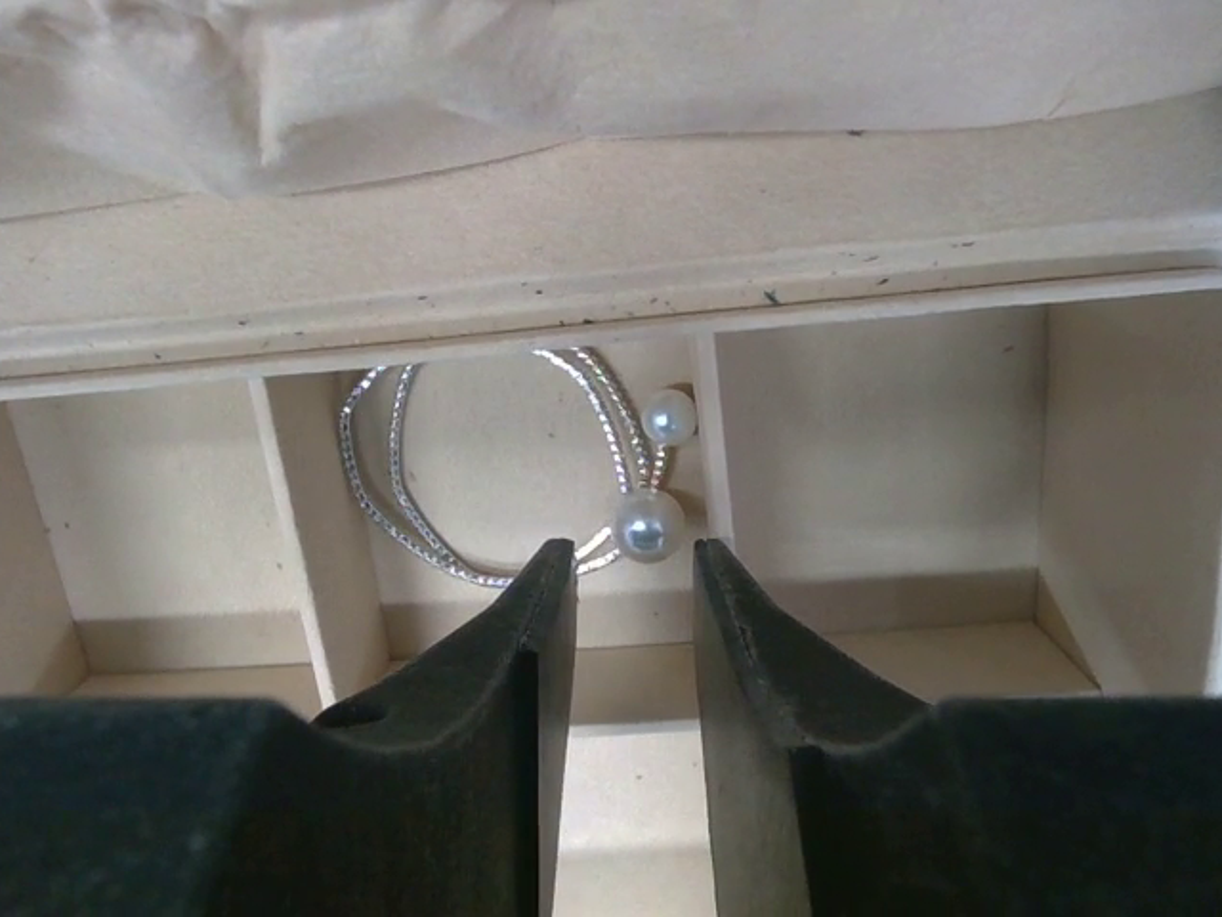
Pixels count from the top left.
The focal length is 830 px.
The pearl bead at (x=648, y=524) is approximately 1.5 centimetres in width.
